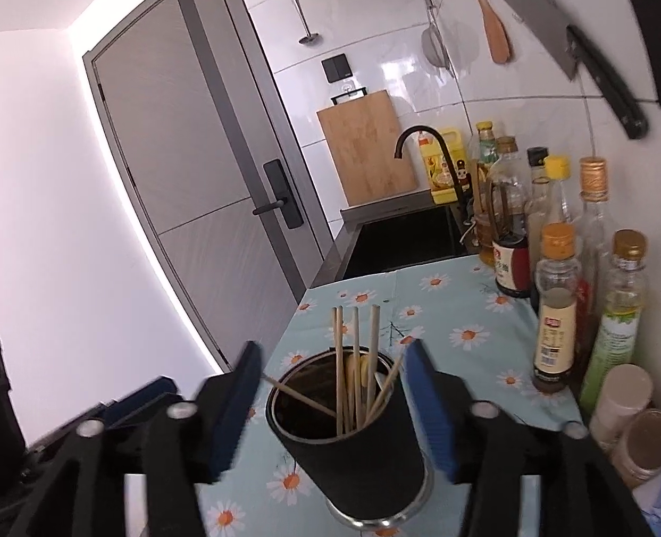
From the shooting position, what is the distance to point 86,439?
62 mm

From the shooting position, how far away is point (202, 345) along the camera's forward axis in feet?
5.729

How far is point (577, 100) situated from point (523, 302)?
32.9 cm

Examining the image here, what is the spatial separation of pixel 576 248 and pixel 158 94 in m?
1.506

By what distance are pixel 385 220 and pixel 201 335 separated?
4.000 ft

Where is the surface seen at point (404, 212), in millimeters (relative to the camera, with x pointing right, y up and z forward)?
(251, 189, 1081)

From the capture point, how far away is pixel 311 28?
2.945ft

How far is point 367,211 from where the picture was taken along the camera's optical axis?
1.149 metres

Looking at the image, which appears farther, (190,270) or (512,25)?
(190,270)

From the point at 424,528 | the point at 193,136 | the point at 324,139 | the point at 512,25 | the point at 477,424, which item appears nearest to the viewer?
the point at 477,424

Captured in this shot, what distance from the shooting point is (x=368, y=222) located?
3.649 feet

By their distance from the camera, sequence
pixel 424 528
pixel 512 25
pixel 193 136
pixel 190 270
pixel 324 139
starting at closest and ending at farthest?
pixel 424 528
pixel 512 25
pixel 324 139
pixel 193 136
pixel 190 270

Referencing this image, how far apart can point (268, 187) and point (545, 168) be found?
3.547 feet

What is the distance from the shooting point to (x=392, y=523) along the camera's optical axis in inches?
9.56

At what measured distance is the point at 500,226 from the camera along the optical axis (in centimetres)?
46.7

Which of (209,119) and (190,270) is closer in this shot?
(209,119)

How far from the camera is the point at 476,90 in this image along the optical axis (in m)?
0.693

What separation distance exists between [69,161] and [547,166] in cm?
168.4

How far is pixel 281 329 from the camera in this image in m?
1.567

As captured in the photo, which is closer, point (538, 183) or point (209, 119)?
point (538, 183)

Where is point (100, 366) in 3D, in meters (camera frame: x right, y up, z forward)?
(-1.009, -0.432, 1.127)

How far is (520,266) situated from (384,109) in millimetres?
754

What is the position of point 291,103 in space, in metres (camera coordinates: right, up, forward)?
(-0.138, 0.584, 1.051)
